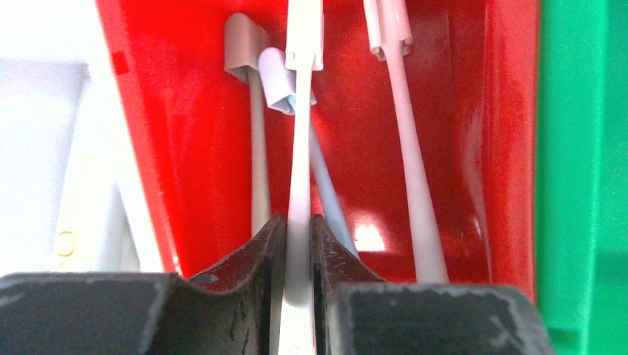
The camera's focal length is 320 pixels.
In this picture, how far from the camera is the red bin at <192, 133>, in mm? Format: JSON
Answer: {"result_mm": 126}
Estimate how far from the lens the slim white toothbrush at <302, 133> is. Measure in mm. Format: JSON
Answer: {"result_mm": 131}
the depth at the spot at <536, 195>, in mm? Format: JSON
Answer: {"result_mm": 74}
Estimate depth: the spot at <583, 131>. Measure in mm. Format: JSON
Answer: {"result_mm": 67}
